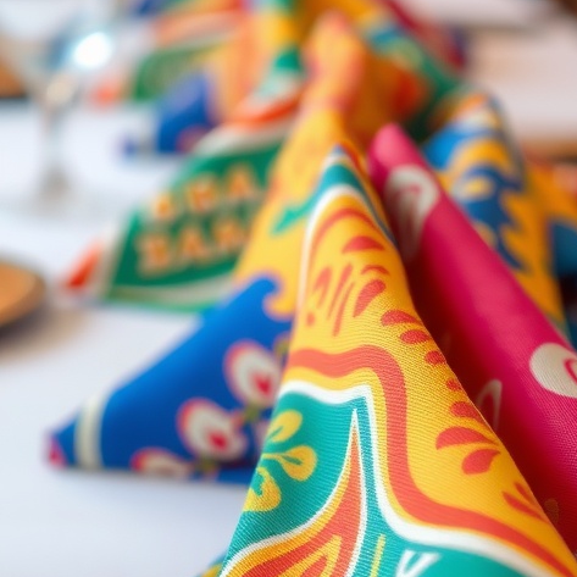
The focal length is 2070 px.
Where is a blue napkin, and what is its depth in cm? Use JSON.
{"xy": [189, 399], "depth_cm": 74.7}
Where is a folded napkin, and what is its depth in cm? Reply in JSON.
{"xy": [555, 423], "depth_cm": 60.7}
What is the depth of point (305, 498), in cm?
59.0
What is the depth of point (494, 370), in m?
0.640
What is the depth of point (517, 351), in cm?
64.1
